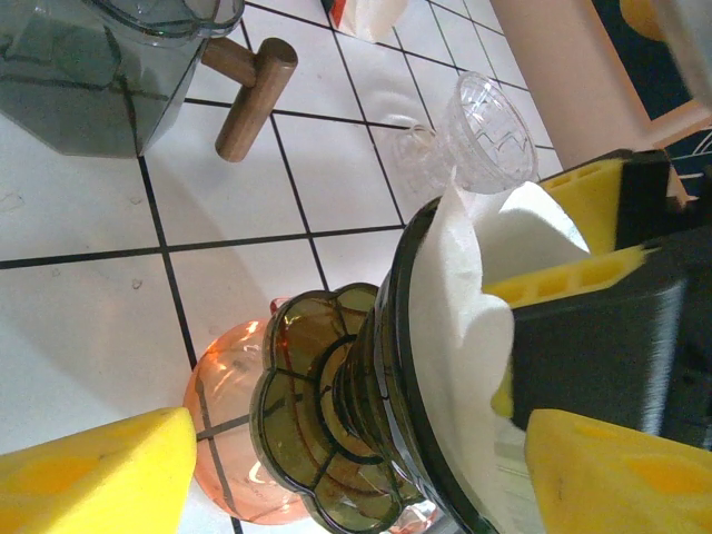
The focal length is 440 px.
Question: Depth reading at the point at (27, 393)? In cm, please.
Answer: 18 cm.

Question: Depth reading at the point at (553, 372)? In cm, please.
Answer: 11 cm.

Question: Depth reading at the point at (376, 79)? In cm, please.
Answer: 42 cm.

